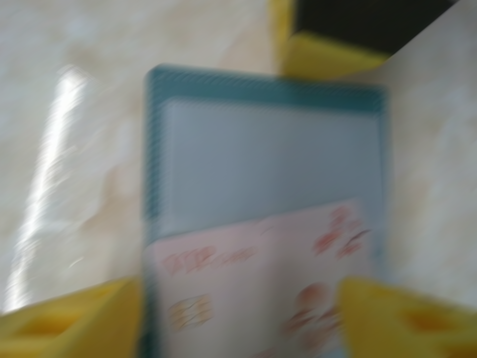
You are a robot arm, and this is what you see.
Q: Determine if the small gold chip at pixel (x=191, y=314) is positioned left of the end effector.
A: yes
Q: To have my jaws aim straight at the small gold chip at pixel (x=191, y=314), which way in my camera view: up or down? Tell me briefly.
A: The gripper should go down.
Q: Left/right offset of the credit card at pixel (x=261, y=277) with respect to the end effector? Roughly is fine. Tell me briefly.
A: I'd say 8 mm to the right.
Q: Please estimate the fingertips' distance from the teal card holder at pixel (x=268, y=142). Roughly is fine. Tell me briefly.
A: The gap is 66 mm.
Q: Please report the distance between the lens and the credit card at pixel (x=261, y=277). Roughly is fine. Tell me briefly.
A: Approximately 109 mm.
